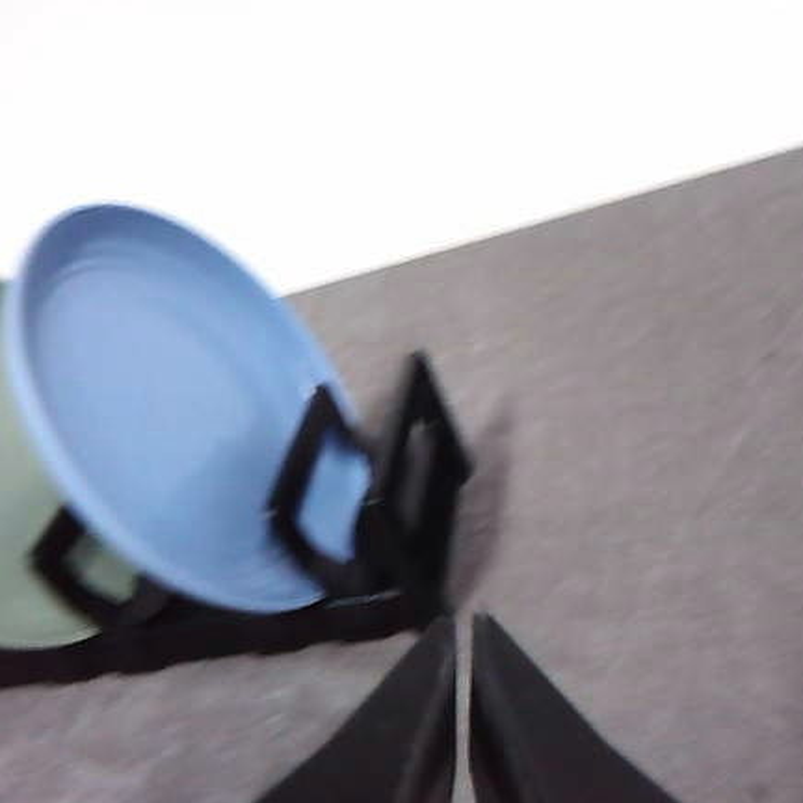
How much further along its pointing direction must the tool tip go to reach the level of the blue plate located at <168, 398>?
26.2 centimeters

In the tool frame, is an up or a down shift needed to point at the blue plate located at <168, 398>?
Down

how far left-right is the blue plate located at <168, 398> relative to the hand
Left by 13.4 centimeters

